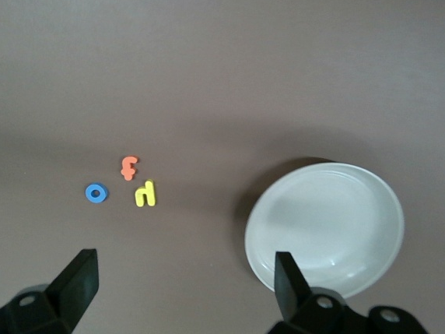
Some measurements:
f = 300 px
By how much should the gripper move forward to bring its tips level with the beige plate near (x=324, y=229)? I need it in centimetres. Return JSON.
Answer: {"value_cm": 22.1}
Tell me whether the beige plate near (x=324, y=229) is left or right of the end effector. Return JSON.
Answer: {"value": "right"}
